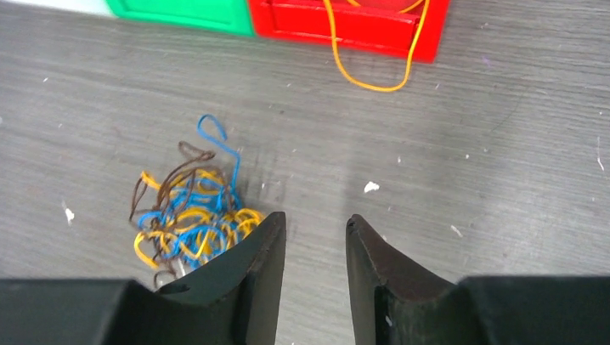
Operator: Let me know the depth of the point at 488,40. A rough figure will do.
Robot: 23 centimetres.
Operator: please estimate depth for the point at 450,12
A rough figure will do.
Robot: 24 centimetres.
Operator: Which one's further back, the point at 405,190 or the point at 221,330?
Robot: The point at 405,190.
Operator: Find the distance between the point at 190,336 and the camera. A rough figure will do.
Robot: 5 centimetres.
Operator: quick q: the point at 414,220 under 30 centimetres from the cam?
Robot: Yes.
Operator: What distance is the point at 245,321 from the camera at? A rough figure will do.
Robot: 7 centimetres.
